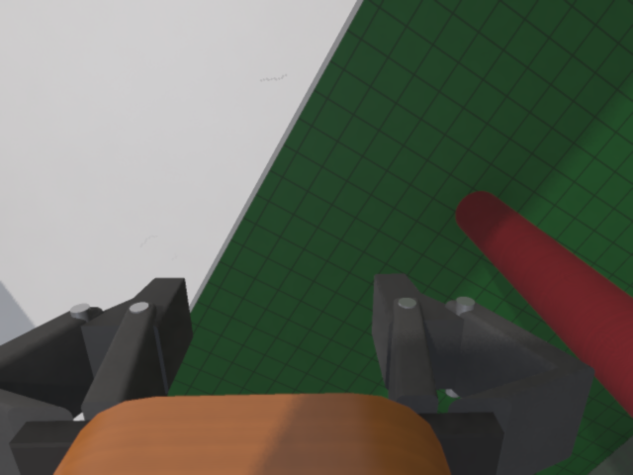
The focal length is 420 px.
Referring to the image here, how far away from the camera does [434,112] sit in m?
0.768

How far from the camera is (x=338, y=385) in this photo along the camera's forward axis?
3.324 feet

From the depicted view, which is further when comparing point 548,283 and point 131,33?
point 548,283

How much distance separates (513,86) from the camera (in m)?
0.754

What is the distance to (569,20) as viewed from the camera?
71.5 centimetres

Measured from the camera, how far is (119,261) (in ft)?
0.590

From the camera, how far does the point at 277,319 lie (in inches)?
36.75

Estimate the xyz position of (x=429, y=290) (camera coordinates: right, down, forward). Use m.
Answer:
(0.244, 0.114, 0.916)

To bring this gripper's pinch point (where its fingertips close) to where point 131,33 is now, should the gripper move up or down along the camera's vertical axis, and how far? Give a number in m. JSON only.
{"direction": "up", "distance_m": 0.092}

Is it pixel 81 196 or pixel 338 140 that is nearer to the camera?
pixel 81 196

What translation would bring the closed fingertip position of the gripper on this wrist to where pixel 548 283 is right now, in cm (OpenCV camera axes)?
(30.5, 3.6, 40.3)

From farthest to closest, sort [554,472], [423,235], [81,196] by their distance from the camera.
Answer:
[554,472] → [423,235] → [81,196]

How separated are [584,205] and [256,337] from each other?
0.736 meters

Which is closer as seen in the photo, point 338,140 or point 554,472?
point 338,140

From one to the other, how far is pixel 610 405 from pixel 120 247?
1.279 meters

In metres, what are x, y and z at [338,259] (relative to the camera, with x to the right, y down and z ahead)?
(0.046, 0.046, 0.880)

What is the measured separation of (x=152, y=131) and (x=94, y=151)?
0.080ft

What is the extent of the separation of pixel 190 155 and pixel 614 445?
1.402m

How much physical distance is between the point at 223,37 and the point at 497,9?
0.720 metres

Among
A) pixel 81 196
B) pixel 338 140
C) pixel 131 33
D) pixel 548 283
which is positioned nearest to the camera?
pixel 131 33

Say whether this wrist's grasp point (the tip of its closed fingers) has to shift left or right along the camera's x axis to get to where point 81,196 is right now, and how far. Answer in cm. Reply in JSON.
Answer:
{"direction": "left", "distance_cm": 8.2}

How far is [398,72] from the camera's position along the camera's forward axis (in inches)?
29.10

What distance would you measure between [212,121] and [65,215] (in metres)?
0.072

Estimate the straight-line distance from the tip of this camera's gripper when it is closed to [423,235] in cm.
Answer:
76.4

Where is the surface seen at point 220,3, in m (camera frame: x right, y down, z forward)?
(-0.033, -0.079, 0.143)

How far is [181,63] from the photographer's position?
0.150m

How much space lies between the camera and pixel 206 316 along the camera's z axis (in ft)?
3.034
